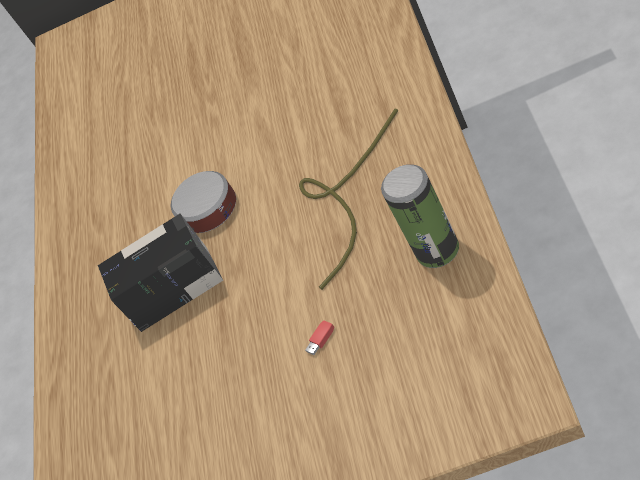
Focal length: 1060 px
The estimated distance from the can near (420, 215) to the box near (159, 273) is 1.1 ft.
Of the can near (420, 215) and the surface at (84, 207), the more distant from the viewpoint is the surface at (84, 207).
The camera sees the box near (159, 273) at a depth of 4.3 ft.
The vector from the surface at (232, 41) to the surface at (447, 210) has a length of 1.8 ft.
